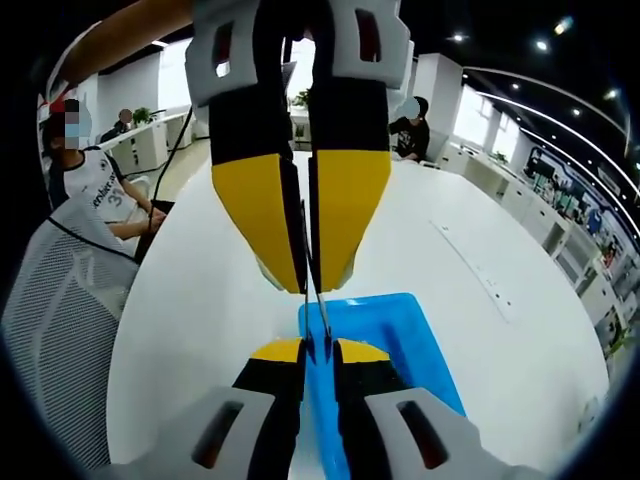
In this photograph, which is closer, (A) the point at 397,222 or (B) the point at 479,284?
(B) the point at 479,284

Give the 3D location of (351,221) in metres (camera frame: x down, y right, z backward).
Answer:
(-0.007, 0.009, -0.060)

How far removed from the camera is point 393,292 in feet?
0.896

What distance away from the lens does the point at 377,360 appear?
78 mm

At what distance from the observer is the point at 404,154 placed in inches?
72.75

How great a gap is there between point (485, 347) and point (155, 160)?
3.766 meters

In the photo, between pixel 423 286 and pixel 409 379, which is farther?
pixel 423 286

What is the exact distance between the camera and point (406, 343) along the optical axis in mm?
195

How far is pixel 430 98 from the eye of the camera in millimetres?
2812

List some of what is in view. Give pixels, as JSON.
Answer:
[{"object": "thin metal tweezers", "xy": [324, 318]}]

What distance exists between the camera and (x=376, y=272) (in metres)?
0.298

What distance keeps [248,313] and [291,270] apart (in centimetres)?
18.5

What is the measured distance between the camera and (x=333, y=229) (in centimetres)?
6.1

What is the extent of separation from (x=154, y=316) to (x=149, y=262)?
0.106 metres

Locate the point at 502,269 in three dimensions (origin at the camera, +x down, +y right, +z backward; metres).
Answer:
(0.056, 0.403, -0.340)

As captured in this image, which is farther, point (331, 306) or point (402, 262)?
point (402, 262)

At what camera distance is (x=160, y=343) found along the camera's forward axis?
0.541 feet

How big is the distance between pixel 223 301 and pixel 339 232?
219mm
